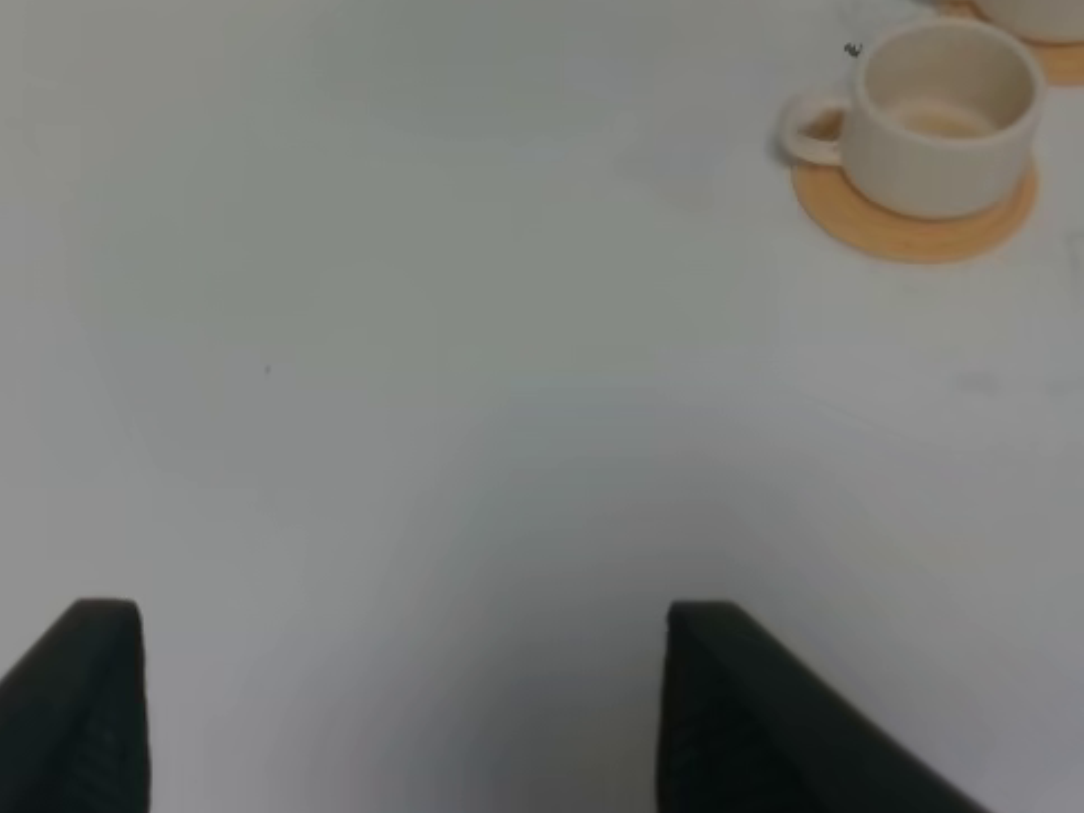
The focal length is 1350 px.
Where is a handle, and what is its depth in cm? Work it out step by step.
Location: (807, 108)
Edges: (808, 161), (816, 92)
Apparent span = √((816 − 808)² + (161 − 92)²) = 69 px
True span ≈ 2.0 cm
Depth = focal length × true span / apparent span = 1350 × 2.0 / 69 = 39.1 cm
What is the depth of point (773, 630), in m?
0.34
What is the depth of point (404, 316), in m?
0.41
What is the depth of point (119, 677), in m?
0.11
